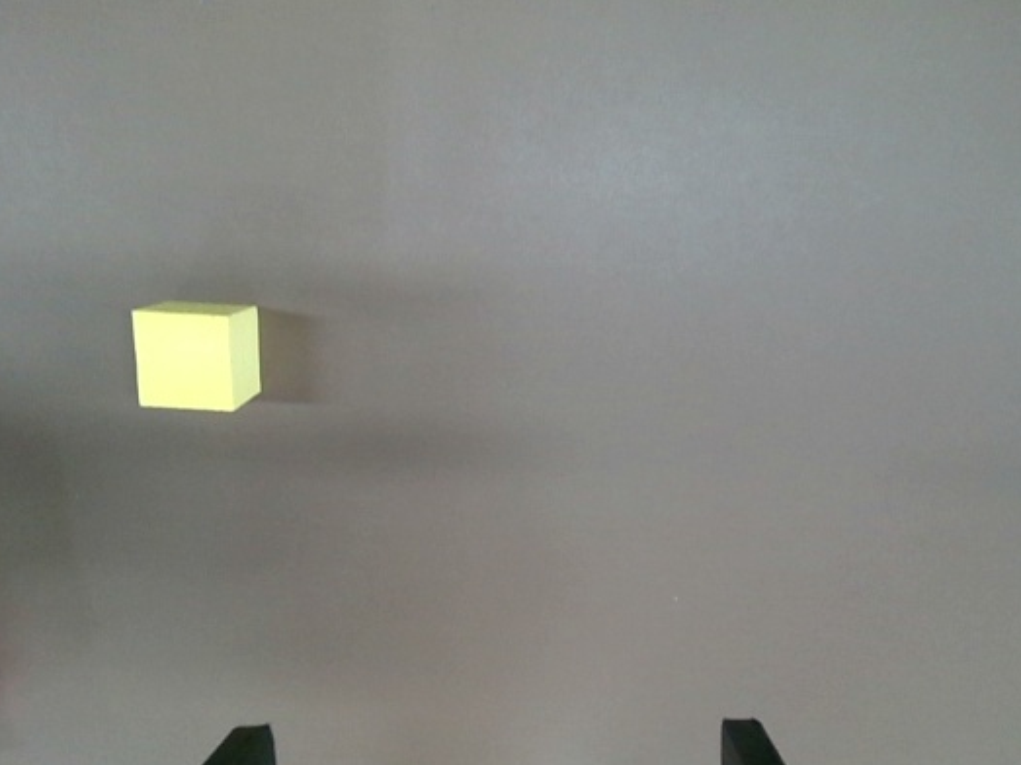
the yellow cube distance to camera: 18.9 inches
